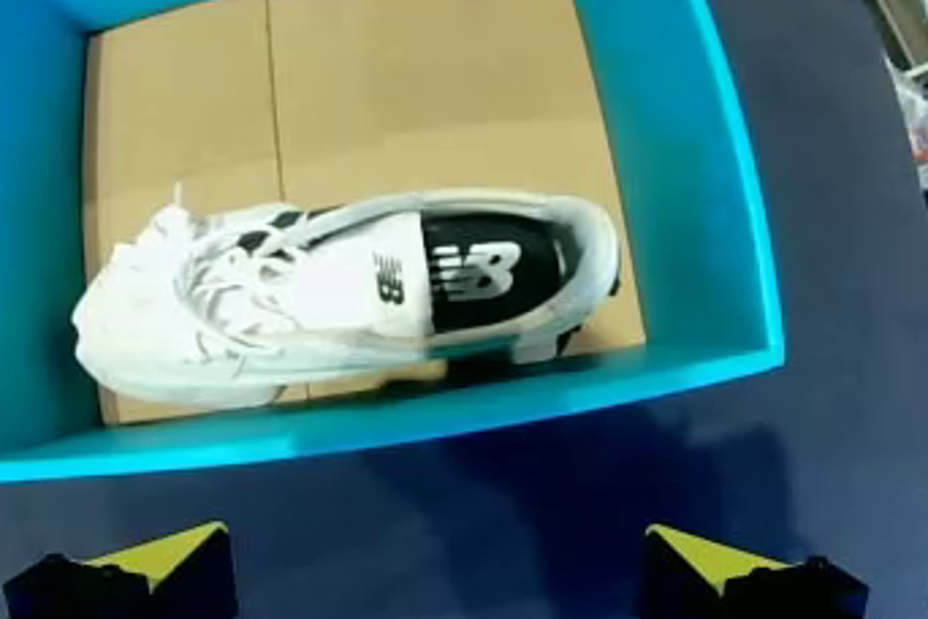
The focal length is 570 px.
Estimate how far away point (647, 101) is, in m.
0.28
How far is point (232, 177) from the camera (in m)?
0.33
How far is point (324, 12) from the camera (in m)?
0.34
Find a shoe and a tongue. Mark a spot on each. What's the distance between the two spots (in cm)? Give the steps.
Shoe: pixel (242, 305), depth ≈ 24.6 cm
Tongue: pixel (362, 278), depth ≈ 23.9 cm
Offset across the image ≈ 5.7 cm
Depth offset = 24.6 - 23.9 = 0.7 cm
Straight-line distance = sqrt(offset across the image^2 + depth offset^2) = sqrt(5.7^2 + 0.7^2) = 5.7 cm
